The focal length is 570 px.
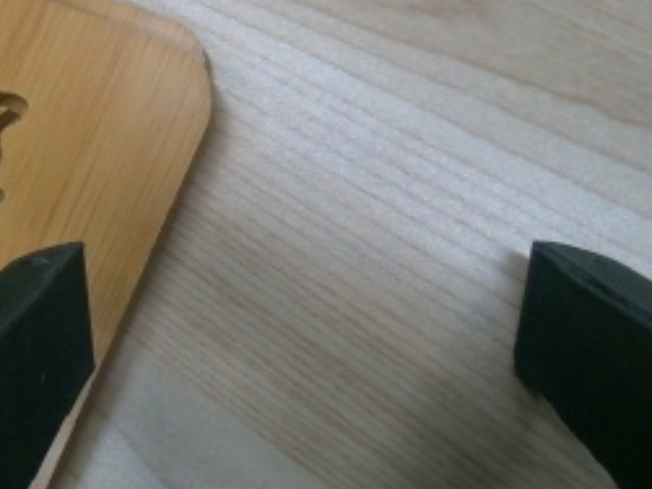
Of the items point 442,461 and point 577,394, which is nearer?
point 577,394

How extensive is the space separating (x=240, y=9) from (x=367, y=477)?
0.098m

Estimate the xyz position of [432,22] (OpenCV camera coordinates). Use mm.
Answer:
(21, -44, 115)

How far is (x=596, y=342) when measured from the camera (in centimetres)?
7.7

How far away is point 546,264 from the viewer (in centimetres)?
8.6

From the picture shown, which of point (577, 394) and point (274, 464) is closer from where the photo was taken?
point (577, 394)

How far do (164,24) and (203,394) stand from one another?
0.079m

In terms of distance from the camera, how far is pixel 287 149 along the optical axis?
11.5 centimetres

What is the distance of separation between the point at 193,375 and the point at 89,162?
0.048 metres

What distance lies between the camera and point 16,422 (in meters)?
0.064

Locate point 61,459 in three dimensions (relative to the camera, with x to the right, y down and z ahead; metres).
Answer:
(-0.054, 0.044, 0.110)

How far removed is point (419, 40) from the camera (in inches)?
4.51

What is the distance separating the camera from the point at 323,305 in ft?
0.364

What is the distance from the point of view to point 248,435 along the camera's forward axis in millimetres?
109

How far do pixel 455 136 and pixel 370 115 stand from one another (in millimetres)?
17

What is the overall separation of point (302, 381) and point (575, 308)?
0.051 meters

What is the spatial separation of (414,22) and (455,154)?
0.028 metres

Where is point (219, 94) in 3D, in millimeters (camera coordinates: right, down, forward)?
(-23, -31, 117)

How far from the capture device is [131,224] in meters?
0.108

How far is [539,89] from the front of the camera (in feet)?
0.367
